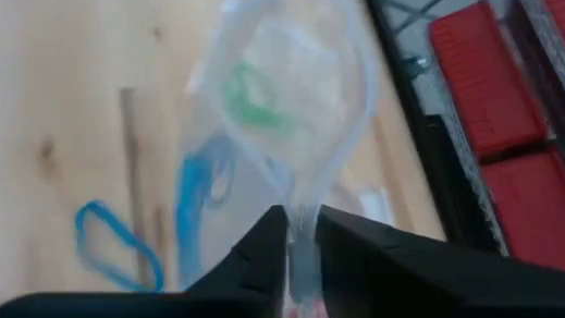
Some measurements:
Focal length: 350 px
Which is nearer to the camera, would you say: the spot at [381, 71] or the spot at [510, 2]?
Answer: The spot at [381, 71] is closer to the camera.
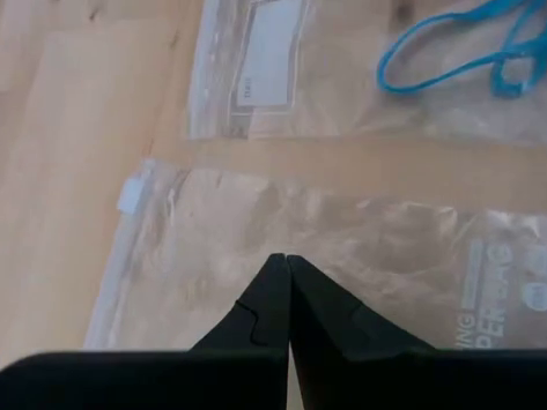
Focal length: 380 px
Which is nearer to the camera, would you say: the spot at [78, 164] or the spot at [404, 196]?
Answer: The spot at [404, 196] is closer to the camera.
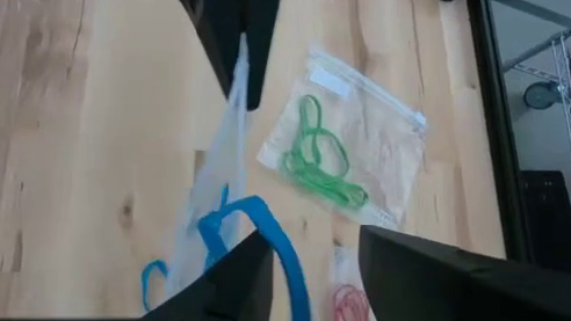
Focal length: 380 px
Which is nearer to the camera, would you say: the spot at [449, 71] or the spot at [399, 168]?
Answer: The spot at [399, 168] is closer to the camera.
